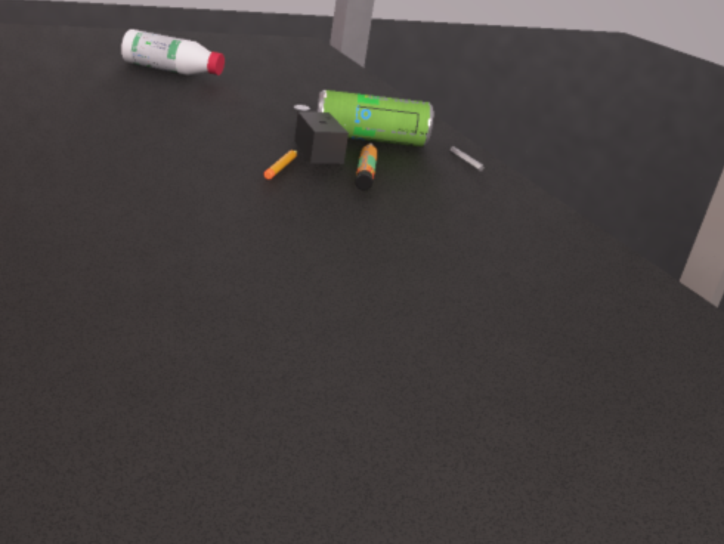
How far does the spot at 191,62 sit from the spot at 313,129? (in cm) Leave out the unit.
32.0

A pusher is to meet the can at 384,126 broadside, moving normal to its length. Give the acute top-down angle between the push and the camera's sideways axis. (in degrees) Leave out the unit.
82

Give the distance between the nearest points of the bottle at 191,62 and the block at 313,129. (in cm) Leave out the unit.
23.7

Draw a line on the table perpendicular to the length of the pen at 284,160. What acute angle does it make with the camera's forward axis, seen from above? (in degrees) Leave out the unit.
75

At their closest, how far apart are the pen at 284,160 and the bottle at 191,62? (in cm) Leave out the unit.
27.9

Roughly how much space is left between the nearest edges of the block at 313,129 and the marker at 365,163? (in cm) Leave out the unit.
1.6

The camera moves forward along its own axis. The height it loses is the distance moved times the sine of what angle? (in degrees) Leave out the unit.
28

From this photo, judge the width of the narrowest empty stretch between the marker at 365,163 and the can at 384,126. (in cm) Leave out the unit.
1.9

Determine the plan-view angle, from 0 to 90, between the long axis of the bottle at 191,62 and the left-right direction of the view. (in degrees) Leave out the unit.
15

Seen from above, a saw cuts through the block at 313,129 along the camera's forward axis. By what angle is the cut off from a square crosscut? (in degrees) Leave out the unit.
71

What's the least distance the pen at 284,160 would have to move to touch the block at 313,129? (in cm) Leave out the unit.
0.9

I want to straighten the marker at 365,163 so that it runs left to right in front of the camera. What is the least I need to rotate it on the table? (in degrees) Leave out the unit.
86

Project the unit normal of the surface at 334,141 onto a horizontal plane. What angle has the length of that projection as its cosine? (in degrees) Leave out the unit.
0

